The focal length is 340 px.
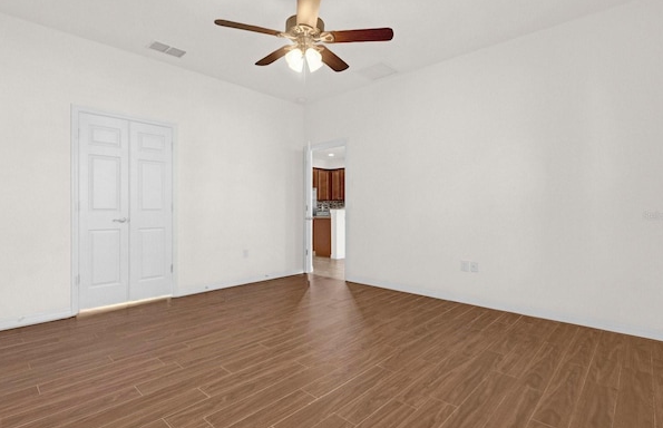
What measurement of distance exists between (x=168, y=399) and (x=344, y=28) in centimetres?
361

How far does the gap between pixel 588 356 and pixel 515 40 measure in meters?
3.28

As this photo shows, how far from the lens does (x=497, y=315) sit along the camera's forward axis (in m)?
3.75

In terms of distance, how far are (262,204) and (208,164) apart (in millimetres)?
1097

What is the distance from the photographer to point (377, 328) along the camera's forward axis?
3.32 m

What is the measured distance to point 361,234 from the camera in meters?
5.38

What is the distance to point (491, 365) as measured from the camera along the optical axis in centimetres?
254

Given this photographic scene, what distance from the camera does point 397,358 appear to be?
104 inches

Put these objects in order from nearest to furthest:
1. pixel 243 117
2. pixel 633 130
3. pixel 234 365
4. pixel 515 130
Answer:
pixel 234 365 → pixel 633 130 → pixel 515 130 → pixel 243 117

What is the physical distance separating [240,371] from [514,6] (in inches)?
158

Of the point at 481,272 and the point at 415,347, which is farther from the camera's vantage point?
the point at 481,272

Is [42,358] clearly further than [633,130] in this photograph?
No

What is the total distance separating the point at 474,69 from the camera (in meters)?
4.18

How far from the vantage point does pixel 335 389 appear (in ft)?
7.18

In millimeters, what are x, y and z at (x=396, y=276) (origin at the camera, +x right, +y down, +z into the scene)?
(937, 916, 4945)

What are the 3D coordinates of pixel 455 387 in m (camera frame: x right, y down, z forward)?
(0.81, 1.13, 2.22)

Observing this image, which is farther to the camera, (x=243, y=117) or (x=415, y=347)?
(x=243, y=117)

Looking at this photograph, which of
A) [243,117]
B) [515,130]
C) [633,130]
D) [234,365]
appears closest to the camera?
[234,365]

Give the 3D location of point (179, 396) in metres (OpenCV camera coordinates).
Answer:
(-0.94, 1.13, 2.10)

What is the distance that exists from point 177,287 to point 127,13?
127 inches

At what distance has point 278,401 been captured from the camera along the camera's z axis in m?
2.05

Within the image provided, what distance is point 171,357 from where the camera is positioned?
8.79ft

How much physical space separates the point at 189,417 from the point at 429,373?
1570 mm
